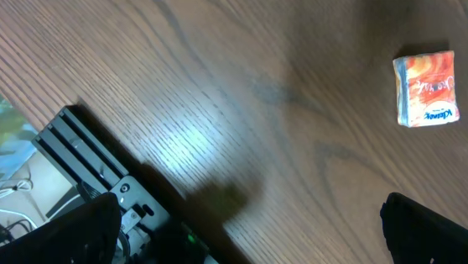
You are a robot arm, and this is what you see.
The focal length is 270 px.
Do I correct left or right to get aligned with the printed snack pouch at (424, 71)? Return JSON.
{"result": "right"}
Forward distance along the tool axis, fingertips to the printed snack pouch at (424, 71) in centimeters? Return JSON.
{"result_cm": 19.0}
